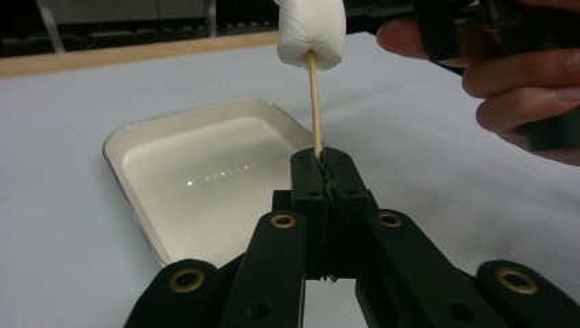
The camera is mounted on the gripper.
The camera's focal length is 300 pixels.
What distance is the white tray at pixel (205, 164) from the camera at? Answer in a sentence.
That's 23.6 cm.
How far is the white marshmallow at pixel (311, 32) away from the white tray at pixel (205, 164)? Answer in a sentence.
It comes to 15.2 cm.
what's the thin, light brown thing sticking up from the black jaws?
it's a thin wooden stick.
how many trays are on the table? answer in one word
one
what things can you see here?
there's a marshmallow on a stick, a white tray on a pale surface, a black gripper and part of a person's hand.
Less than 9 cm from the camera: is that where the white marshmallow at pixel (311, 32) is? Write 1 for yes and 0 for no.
0
